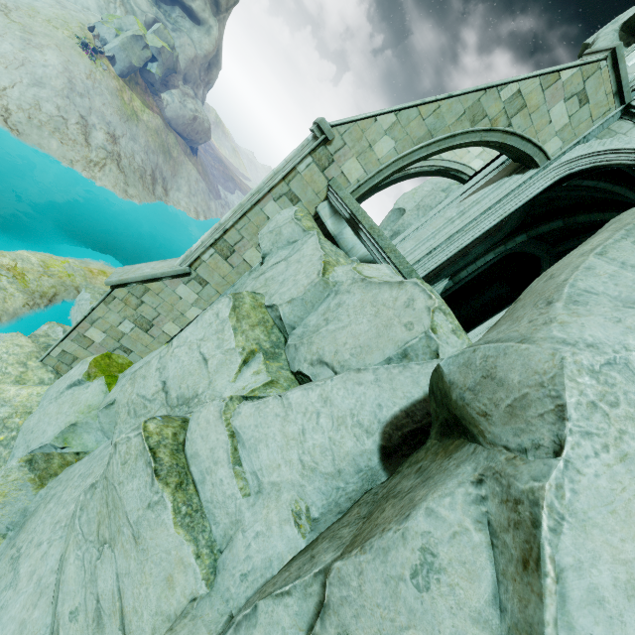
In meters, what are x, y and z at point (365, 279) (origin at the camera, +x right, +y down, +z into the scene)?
(0.60, -0.47, 3.93)

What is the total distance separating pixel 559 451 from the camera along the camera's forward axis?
880 mm

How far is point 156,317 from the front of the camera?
8.94 m

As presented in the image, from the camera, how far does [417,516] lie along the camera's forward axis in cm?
111

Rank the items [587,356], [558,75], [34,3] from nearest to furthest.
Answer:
1. [587,356]
2. [558,75]
3. [34,3]

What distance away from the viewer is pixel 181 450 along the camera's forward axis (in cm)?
281

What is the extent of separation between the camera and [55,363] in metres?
9.32

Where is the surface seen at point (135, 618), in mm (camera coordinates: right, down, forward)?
(-1363, 2254, 2377)

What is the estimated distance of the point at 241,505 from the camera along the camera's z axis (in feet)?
8.01

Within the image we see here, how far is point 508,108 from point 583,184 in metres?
6.10

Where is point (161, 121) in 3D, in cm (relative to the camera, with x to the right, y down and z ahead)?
(-1713, -2149, 3481)

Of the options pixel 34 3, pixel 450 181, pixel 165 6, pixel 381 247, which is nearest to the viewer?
pixel 381 247

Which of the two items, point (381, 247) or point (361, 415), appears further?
point (381, 247)

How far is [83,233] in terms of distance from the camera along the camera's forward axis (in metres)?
27.2

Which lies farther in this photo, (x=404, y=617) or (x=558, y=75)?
(x=558, y=75)

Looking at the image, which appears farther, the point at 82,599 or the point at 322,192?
the point at 322,192

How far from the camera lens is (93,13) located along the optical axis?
29.3m

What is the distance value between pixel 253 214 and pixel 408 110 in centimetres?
423

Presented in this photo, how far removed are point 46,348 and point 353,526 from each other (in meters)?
17.5

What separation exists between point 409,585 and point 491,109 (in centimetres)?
919

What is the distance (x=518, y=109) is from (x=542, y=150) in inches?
47.6

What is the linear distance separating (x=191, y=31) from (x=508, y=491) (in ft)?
172

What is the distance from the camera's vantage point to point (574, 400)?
2.99 feet
